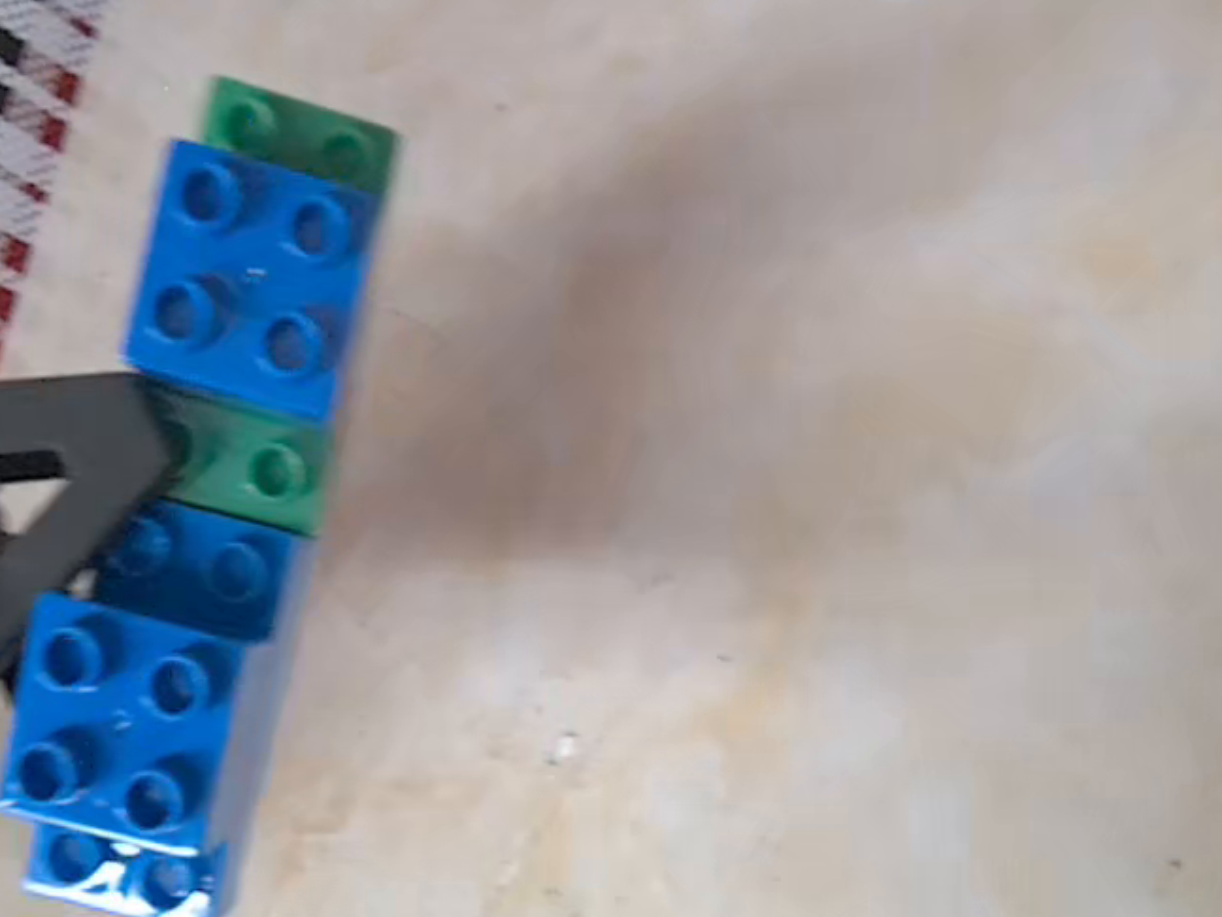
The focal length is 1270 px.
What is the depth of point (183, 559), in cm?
20.9
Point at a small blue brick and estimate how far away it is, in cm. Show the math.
Position in the image: (204, 572)
Opposite edges: (111, 544), (287, 595)
Apparent span = sqrt((287 - 111)**2 + (595 - 544)**2) = 183 px
Actual span ~ 3.0 cm
Distance = focal length * actual span / apparent span = 1270 * 3.0 / 183 = 20.8 cm
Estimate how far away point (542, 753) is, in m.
0.34
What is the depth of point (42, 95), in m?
0.80
